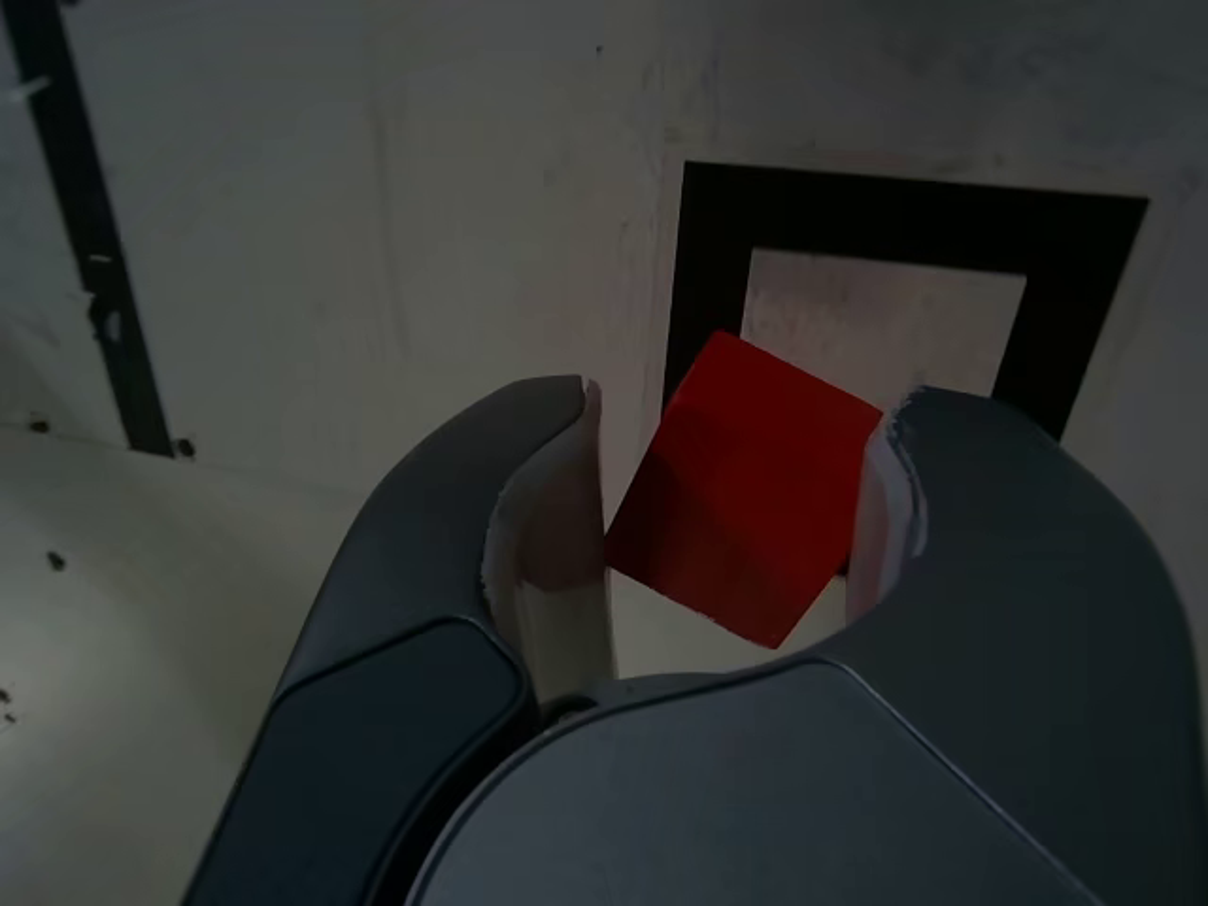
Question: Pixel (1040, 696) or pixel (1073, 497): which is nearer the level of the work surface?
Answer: pixel (1073, 497)

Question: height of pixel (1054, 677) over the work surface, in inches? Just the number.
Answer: 5.1

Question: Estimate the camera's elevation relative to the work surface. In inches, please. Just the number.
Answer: 7.2

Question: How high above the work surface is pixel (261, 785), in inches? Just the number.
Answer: 5.9

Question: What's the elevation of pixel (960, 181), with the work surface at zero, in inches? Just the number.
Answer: 0.0

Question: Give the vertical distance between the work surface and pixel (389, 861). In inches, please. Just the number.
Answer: 6.0

